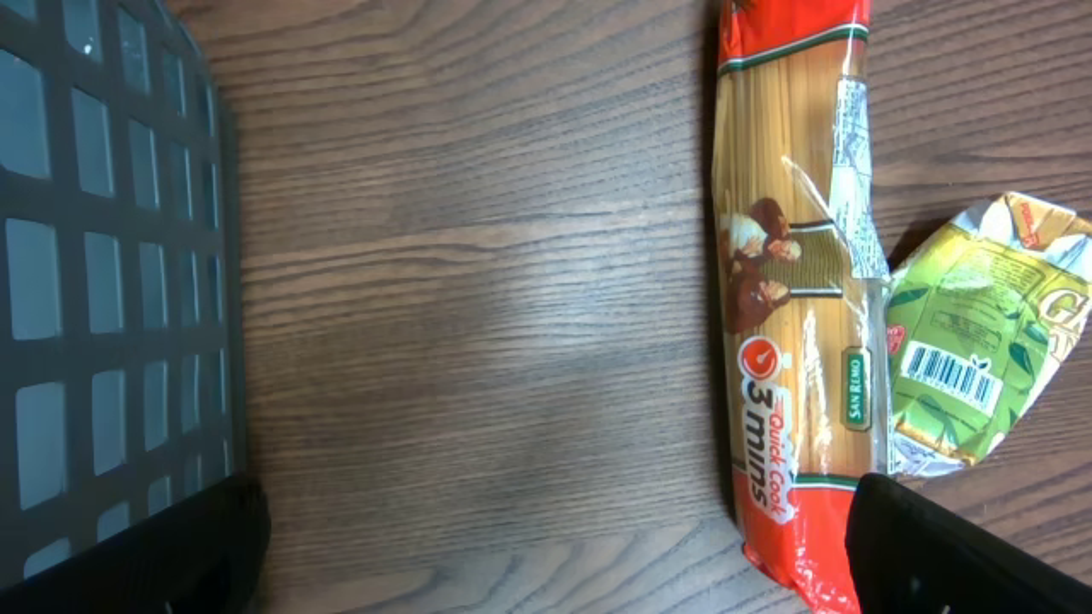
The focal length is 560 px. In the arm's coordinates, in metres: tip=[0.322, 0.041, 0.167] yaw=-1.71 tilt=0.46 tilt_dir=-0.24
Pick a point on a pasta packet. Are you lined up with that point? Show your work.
Pasta packet: pixel (797, 241)
Where the gripper would land: (527, 379)
Offset right in the image ≈ 0.107 m
Offset up in the image ≈ 0.063 m
Image right, in the arm's axes = (cos(yaw), sin(yaw)) = (cos(-1.71), sin(-1.71)) = (-0.139, -0.990)
Image up, in the arm's axes = (-sin(yaw), cos(yaw)) = (0.990, -0.139)
Move = offset right × image right + offset up × image up = 0.107 × (-0.139, -0.990) + 0.063 × (0.990, -0.139) = (0.047, -0.115) m
Target = tip + move = (0.322, 0.041) + (0.047, -0.115) = (0.369, -0.074) m
Distance to move = √(0.047² + (-0.115)²) = 0.124 m
Lined up (within 0.02 m)? 0.124 ≥ 0.02, so no
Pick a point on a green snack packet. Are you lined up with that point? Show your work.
Green snack packet: pixel (987, 307)
Where the gripper would land: (527, 379)
Offset right in the image ≈ 0.195 m
Offset up in the image ≈ 0.037 m
Image right, in the arm's axes = (cos(yaw), sin(yaw)) = (cos(-1.71), sin(-1.71)) = (-0.139, -0.990)
Image up, in the arm's axes = (-sin(yaw), cos(yaw)) = (0.990, -0.139)
Move = offset right × image right + offset up × image up = 0.195 × (-0.139, -0.990) + 0.037 × (0.990, -0.139) = (0.010, -0.198) m
Target = tip + move = (0.322, 0.041) + (0.010, -0.198) = (0.332, -0.157) m
Distance to move = √(0.010² + (-0.198)²) = 0.198 m
Lined up (within 0.02 m)? 0.198 ≥ 0.02, so no
